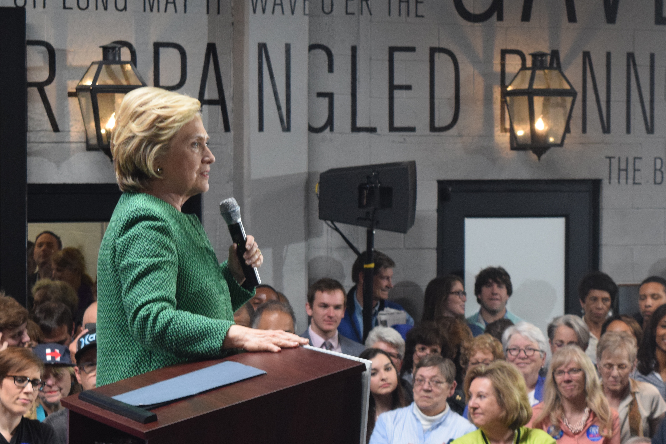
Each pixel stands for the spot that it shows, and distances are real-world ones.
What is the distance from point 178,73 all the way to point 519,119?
2226mm

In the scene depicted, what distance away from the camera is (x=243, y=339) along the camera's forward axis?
10.1 feet

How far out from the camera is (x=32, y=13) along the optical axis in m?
12.8

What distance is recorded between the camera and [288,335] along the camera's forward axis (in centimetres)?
314

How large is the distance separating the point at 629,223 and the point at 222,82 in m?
3.00

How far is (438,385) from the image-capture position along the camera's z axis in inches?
316

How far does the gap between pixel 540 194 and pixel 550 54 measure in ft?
3.00

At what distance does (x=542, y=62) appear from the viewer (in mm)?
13674

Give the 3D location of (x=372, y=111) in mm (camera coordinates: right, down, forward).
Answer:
(249, -689, 13739)

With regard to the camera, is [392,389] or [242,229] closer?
[242,229]

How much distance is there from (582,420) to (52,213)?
5.71 m

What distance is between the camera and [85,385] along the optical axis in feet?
24.7

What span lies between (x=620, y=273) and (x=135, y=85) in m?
3.75

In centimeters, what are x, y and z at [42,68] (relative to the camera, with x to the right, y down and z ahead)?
(-169, -89, 1287)

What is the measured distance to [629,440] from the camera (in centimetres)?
794

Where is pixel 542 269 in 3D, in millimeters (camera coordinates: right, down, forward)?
(1364, 306, 14251)

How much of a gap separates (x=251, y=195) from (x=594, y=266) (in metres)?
2.60

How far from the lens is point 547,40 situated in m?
14.2

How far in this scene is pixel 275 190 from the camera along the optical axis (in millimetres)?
13170

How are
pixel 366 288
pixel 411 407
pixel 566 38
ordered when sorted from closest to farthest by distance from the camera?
pixel 411 407
pixel 366 288
pixel 566 38

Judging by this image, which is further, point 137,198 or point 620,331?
point 620,331

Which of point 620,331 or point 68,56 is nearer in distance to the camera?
point 620,331

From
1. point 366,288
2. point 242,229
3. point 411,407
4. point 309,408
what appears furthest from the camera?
point 366,288
